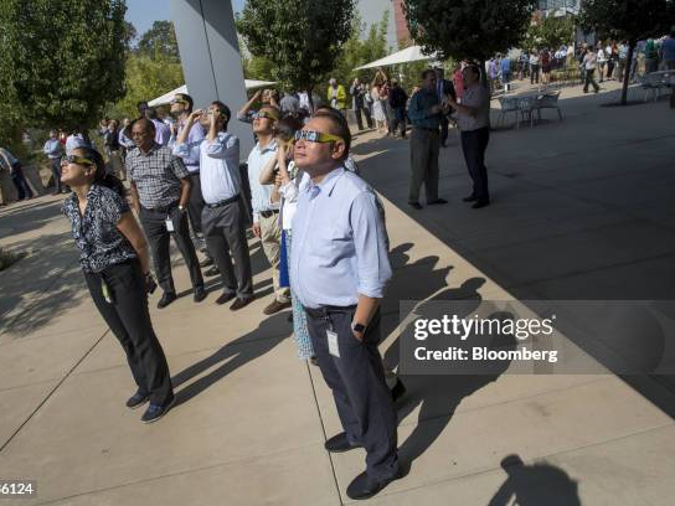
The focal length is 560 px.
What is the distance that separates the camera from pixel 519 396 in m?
3.44

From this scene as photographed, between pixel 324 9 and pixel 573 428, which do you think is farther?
pixel 324 9

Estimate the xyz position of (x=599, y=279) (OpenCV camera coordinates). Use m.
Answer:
(2.21, 0.23, 4.76)

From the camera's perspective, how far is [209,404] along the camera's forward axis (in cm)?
389

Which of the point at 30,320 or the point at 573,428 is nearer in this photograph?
the point at 573,428

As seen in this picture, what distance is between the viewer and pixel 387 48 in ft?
110

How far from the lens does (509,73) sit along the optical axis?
2844cm

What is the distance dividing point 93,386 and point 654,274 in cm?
464

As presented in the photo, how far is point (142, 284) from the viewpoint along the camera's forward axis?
144 inches

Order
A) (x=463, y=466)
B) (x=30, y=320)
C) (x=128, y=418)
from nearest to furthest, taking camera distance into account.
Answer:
(x=463, y=466), (x=128, y=418), (x=30, y=320)

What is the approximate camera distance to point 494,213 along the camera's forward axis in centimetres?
712

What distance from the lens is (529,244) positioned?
19.0 ft

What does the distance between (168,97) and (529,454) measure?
56.5 feet

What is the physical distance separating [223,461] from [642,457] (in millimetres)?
2230

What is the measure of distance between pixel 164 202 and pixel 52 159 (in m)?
12.5

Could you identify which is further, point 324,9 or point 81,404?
point 324,9

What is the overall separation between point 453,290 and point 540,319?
953 mm

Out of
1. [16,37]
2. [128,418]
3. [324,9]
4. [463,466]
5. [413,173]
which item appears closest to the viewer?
[463,466]

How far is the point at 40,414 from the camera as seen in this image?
4.06 m

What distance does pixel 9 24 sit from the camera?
10.2 meters

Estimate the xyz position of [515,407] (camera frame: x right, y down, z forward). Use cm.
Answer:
(105, 92, 333)

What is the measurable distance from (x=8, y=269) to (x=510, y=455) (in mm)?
8008

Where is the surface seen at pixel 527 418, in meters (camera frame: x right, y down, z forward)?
(1.09, 0.95, 3.21)
